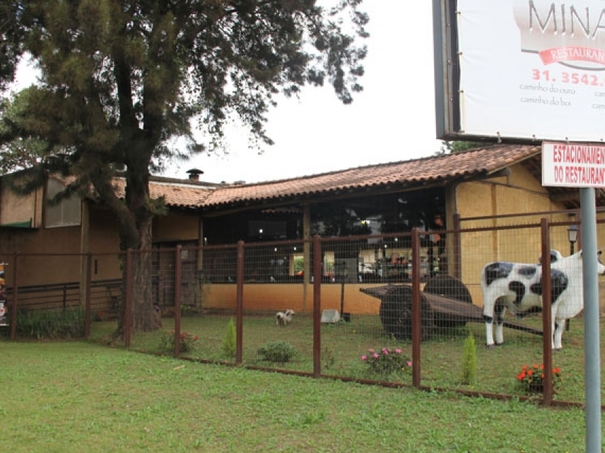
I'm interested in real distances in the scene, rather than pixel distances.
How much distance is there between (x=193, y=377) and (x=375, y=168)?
11.3 m

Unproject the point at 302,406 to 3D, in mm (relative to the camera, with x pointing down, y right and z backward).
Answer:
(1847, 1, -6457)

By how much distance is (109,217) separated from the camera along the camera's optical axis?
65.1 ft

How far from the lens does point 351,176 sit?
704 inches

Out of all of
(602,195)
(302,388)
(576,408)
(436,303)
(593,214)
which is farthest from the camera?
(602,195)

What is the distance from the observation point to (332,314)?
1131 centimetres

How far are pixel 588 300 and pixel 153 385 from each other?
19.7ft

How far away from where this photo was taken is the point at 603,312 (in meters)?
12.4

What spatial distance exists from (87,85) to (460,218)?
26.1 ft

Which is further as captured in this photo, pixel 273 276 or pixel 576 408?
pixel 273 276

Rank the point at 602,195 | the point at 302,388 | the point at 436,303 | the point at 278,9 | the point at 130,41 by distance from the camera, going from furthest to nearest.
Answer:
the point at 602,195
the point at 278,9
the point at 130,41
the point at 436,303
the point at 302,388

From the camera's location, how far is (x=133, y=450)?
5192mm

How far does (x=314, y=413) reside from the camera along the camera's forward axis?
19.9 ft

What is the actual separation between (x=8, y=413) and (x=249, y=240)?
12.7m

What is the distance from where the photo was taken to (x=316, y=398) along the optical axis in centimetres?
675

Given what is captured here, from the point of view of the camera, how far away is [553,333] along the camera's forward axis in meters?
8.88

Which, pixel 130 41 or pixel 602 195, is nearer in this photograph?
pixel 130 41

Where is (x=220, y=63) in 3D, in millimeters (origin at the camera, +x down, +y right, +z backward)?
(-3691, -1842, -14120)

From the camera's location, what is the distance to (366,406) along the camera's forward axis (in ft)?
20.6

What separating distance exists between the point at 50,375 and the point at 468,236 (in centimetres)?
861

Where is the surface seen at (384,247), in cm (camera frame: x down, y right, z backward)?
(31, 125, -938)

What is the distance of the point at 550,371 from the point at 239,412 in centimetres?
310

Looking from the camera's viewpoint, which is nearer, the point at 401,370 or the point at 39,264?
the point at 401,370
